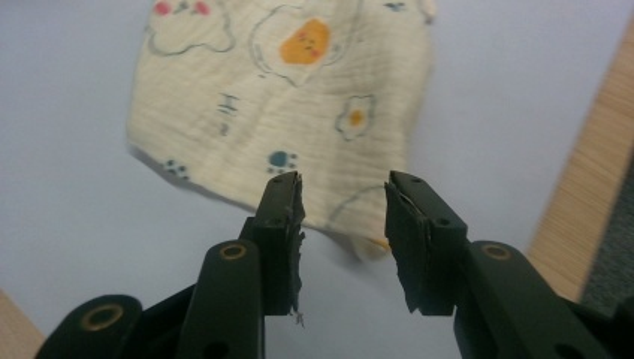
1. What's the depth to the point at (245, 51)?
I'd say 222 mm.
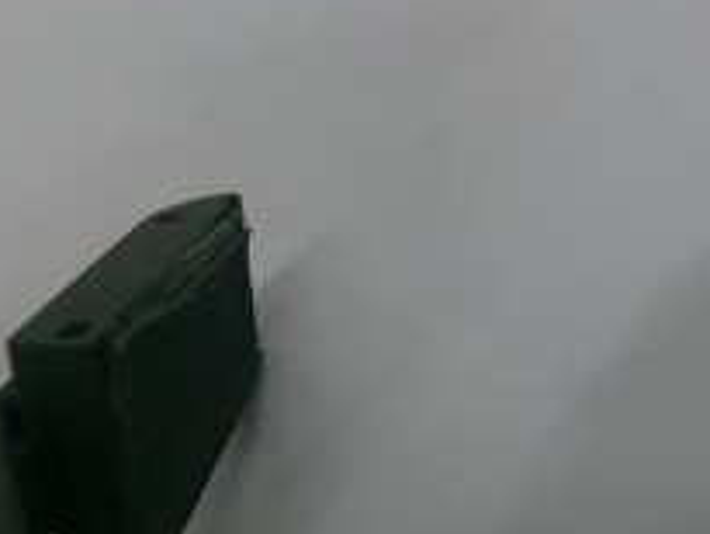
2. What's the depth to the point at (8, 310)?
I'd say 107 mm.
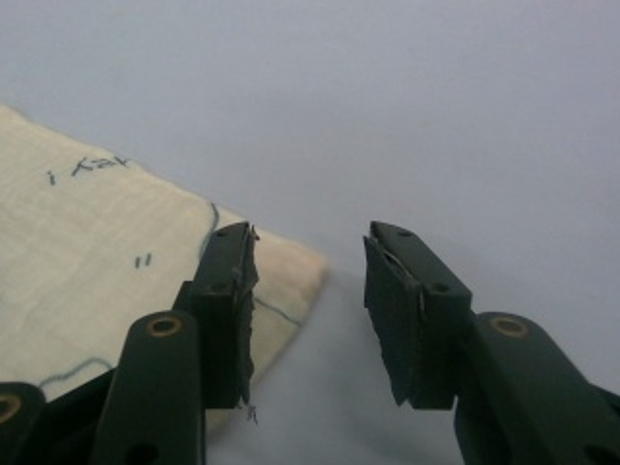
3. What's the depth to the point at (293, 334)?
I'd say 116 mm.
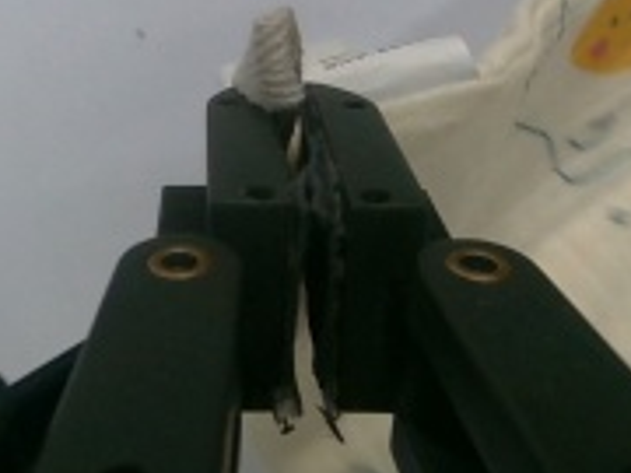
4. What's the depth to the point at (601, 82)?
I'd say 176 mm.
